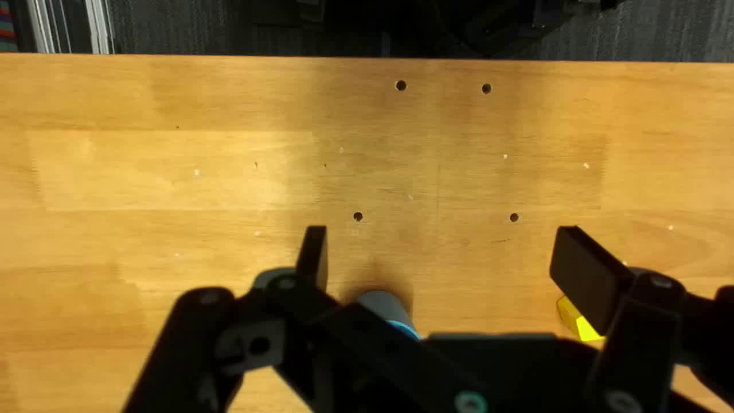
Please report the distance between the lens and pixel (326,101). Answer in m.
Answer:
Approx. 0.400 meters.
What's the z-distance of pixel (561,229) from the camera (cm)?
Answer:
Approx. 15.8 centimeters.
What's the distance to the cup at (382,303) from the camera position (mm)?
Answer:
Approx. 417 millimeters.
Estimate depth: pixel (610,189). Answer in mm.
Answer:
Approx. 427 millimeters.
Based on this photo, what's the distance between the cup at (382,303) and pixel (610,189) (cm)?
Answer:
Approx. 25.9 centimeters.
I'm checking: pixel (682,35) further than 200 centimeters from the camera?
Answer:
No.
